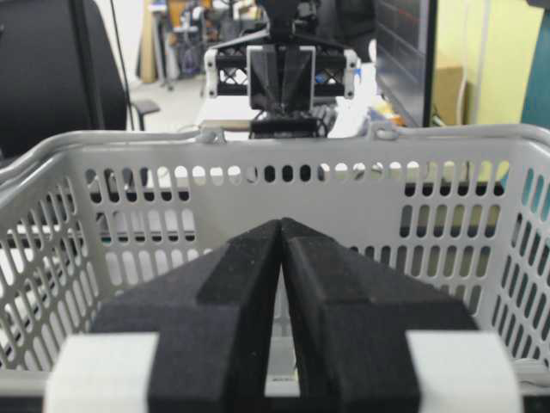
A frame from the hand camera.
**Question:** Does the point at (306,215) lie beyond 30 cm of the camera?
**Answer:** Yes

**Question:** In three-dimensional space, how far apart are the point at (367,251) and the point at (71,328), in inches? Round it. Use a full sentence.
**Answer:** In the real scene, the point at (367,251) and the point at (71,328) are separated by 10 in, point to point.

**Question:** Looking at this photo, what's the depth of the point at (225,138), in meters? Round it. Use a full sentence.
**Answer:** The point at (225,138) sits 0.44 m from the camera.

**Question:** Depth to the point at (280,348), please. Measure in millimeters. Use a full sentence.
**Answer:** In this image, the depth of the point at (280,348) is roughly 480 mm.

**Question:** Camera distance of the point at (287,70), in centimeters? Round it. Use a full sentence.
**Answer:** Seen from the camera, the point at (287,70) lies at a depth of 47 cm.

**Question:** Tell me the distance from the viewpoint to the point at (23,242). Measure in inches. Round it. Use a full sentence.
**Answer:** In this image, the depth of the point at (23,242) is roughly 15 in.

